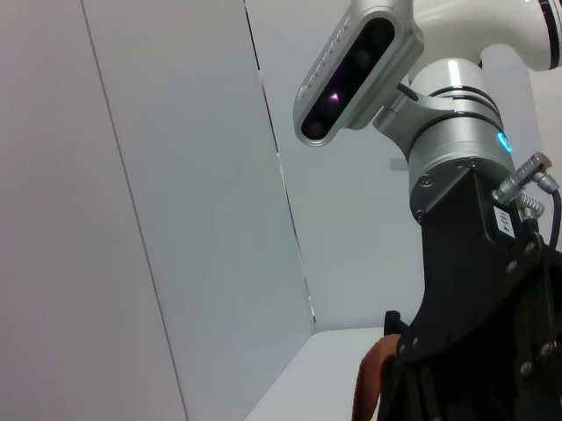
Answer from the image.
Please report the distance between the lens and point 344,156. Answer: It's roughly 34.3 in from the lens.
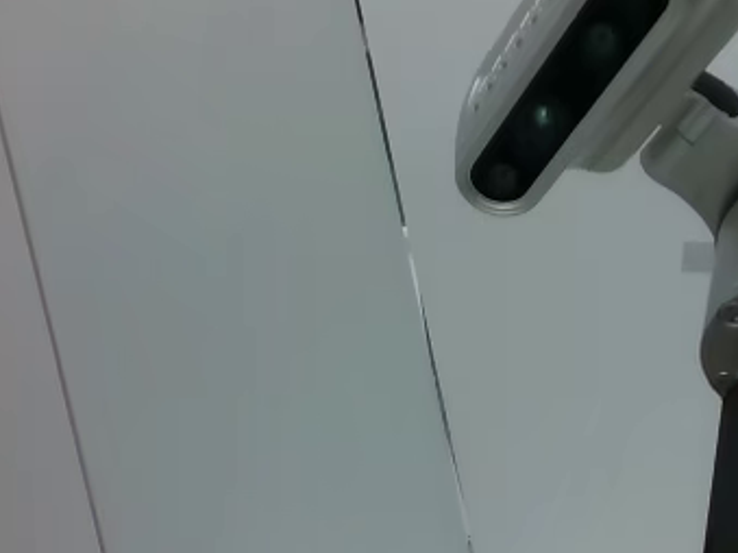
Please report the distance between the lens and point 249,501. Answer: It's roughly 28.0 in from the lens.
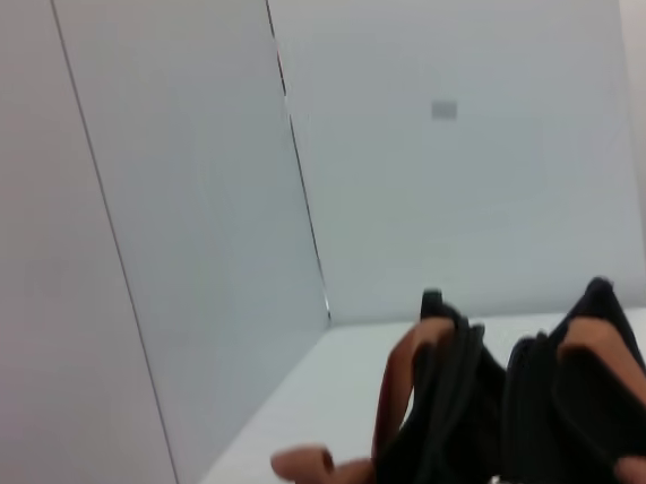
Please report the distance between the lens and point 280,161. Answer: It's roughly 34.3 in from the lens.
